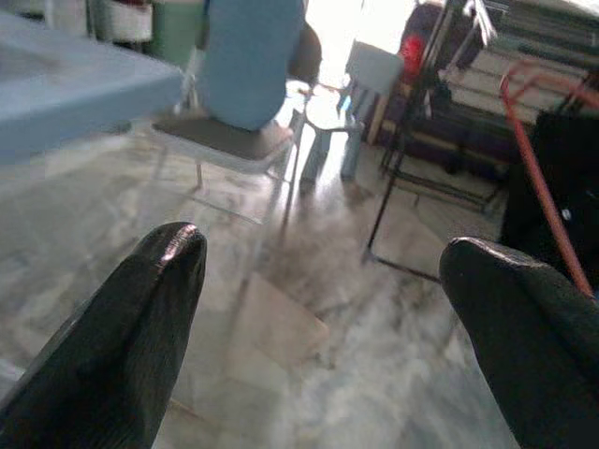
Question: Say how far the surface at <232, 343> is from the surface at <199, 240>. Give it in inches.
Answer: about 39.2 in

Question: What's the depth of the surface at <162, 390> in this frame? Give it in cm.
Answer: about 7.5 cm

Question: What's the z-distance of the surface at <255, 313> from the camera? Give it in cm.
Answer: about 112.0 cm

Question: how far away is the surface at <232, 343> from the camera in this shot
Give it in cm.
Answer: about 102.2 cm

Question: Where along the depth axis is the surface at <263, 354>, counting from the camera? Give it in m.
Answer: about 1.013 m

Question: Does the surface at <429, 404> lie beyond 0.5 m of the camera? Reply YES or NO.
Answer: YES

